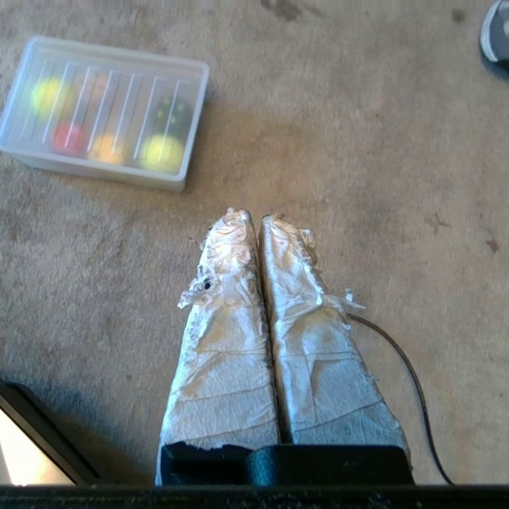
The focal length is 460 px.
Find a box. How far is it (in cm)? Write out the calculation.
Location: (95, 168)
Edges: (7, 96), (197, 128)
Apparent span = √((197 − 7)² + (128 − 96)²) = 193 px
Real span ≈ 27.9 cm
Distance = focal length × real span / apparent span = 460 × 27.9 / 193 = 66.5 cm
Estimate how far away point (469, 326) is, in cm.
64.3
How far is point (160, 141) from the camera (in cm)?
64.6
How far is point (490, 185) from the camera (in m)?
0.686
